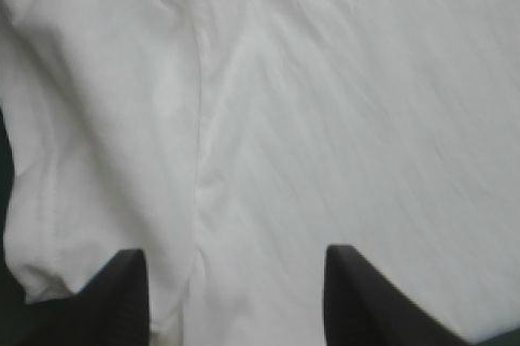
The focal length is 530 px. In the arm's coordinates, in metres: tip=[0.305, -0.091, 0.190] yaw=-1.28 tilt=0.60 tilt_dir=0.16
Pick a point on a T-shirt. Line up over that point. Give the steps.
T-shirt: pixel (238, 94)
Spot straight below the gripper: (214, 279)
Error right in the picture: about 0.013 m
Error up in the picture: about 0.086 m
Picture right, in the arm's axes = (cos(yaw), sin(yaw)) = (cos(-1.28), sin(-1.28)) = (0.287, -0.958)
Picture up, in the arm's axes = (-sin(yaw), cos(yaw)) = (0.958, 0.287)
Move = error right * picture right + error up * picture up = 0.013 * (0.287, -0.958) + 0.086 * (0.958, 0.287) = (0.086, 0.012) m
Target = tip + move = (0.305, -0.091) + (0.086, 0.012) = (0.391, -0.079) m
Distance to move = sqrt(0.086^2 + 0.012^2) = 0.087 m
Lined up before the move (within 0.02 m)? 0.087 >= 0.02, so no
